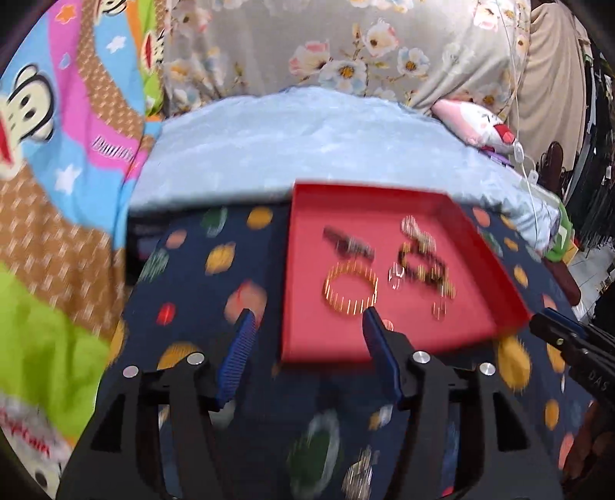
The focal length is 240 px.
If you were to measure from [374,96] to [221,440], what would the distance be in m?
1.244

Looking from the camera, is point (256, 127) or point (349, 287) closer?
point (349, 287)

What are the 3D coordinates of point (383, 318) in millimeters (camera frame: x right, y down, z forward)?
(74, 67, 217)

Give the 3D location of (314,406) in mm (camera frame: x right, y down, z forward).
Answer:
(5, 121, 155)

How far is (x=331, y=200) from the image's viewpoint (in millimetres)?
330

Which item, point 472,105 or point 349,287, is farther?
point 472,105

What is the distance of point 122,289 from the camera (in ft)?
0.814

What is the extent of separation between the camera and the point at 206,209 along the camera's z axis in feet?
1.115

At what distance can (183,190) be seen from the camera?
31.4 cm

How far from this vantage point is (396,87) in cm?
87.0

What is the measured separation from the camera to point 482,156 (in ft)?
2.179

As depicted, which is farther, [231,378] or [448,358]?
[448,358]

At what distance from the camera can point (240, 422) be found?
141 millimetres

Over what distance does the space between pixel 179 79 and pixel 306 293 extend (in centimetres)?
107.9

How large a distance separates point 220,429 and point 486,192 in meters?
0.583

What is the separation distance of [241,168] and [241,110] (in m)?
0.534

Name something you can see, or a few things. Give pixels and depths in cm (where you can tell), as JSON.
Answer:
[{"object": "gold bangle", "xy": [351, 290]}, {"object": "dark bead bracelet", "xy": [421, 265]}, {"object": "red tray", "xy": [307, 269], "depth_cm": 26.1}]

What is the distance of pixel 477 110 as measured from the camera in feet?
2.326
